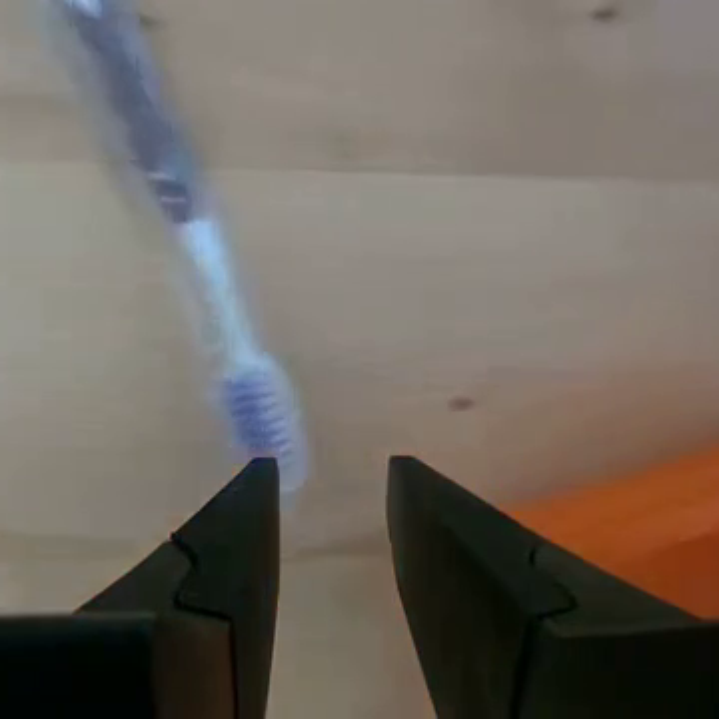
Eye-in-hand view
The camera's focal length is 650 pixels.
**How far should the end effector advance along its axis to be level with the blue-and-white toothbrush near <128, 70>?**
About 6.7 cm.

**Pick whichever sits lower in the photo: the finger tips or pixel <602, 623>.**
Pixel <602, 623>.

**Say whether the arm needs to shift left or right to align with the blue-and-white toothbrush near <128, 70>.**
Left.

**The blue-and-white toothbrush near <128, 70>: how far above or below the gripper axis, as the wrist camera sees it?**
Up 6.9 cm.

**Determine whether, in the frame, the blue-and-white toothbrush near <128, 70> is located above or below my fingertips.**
Above.

